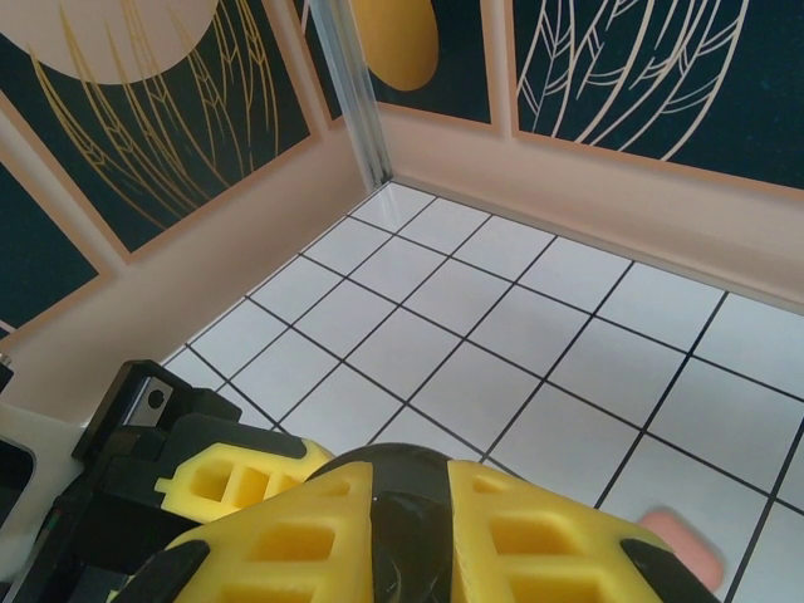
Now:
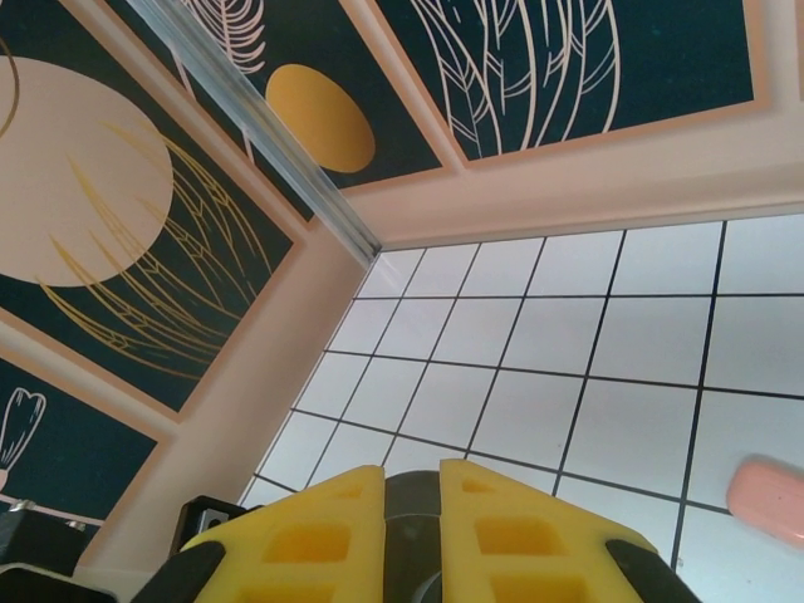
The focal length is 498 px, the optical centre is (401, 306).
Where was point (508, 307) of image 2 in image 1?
[495, 286]
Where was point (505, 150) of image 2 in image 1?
[560, 135]
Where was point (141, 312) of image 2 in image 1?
[130, 135]
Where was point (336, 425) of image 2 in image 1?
[285, 329]
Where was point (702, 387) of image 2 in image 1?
[645, 431]
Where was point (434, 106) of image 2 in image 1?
[512, 59]
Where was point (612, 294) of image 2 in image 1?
[597, 315]
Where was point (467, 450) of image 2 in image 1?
[406, 403]
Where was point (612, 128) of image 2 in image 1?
[671, 160]
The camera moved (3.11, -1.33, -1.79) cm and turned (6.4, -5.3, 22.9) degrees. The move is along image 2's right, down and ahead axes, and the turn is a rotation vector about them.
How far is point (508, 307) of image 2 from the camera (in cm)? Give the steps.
In image 1: (495, 286)
Lens distortion: small
Corrected for the turn = (495, 286) rotated by (-6.4, 5.3, -22.9) degrees = (538, 295)
Parallax in x = 538 - 508 = 30 px
Pixels from centre = 538 - 401 = 137 px
Depth = (focal length × move right - pixels from centre × move ahead) / parallax = (498 × 3.11 - 137 × (-1.79)) / 30 = (1548.78 - (-245.23)) / 30 = 1794.01 / 30 = 59.8 cm
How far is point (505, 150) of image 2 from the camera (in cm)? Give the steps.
In image 1: (560, 135)
Lens distortion: small
Corrected for the turn = (560, 135) rotated by (-6.4, 5.3, -22.9) degrees = (535, 134)
Parallax in x = 535 - 505 = 30 px
Pixels from centre = 535 - 401 = 134 px
Depth = (focal length × move right - pixels from centre × move ahead) / parallax = (498 × 3.11 - 134 × (-1.79)) / 30 = (1548.78 - (-239.86)) / 30 = 1788.64 / 30 = 59.6 cm
